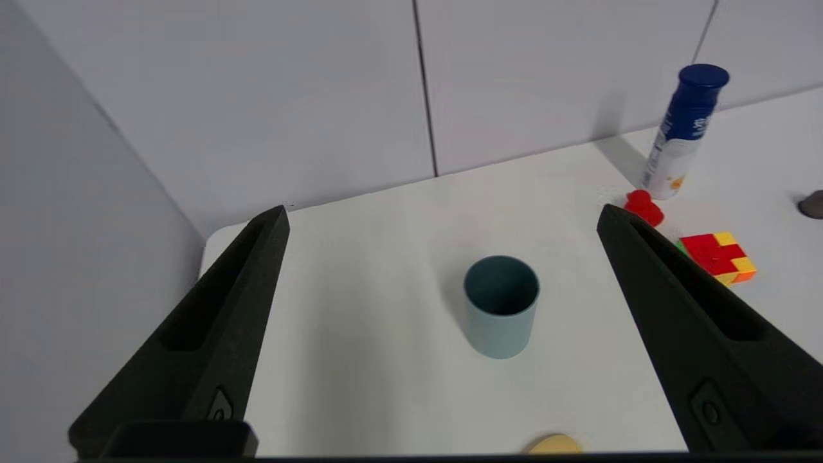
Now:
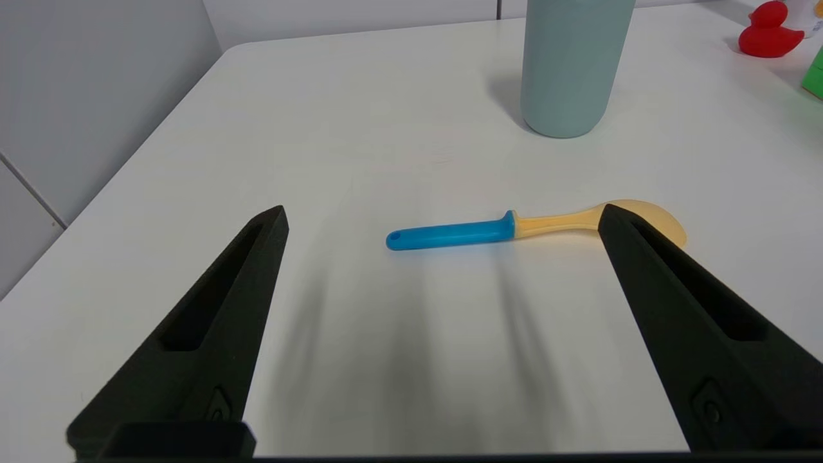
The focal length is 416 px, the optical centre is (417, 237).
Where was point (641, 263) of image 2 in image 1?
on the gripper
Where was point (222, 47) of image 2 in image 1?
[204, 236]
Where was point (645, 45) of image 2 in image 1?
[557, 215]
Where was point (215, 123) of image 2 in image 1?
hidden
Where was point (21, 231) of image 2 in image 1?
out of view
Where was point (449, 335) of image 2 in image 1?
out of view
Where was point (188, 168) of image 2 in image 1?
hidden
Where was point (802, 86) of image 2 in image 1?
hidden
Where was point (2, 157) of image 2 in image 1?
out of view
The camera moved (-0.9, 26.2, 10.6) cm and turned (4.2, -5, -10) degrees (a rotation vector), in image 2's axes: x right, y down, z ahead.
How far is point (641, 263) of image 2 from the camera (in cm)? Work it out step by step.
Match in image 1: it moves with the camera, so can't triangulate
Depth ≈ 9.9 cm
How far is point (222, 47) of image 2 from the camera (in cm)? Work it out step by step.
Match in image 1: (204, 236)
Lens distortion: small
With the camera's turn undone = (204, 236) rotated by (-4.2, 5, 10) degrees = (249, 233)
Disparity in y = 233 - 47 = 186 px
Pixels from centre = 233 - 237 = -4 px
Depth = (focal length · move down - pixels from centre · move ahead) / disparity = (416 · 26.2 - (-4) · 10.6) / 186 = (10899.2 - (-42.4)) / 186 = 10941.6 / 186 = 58.8 cm
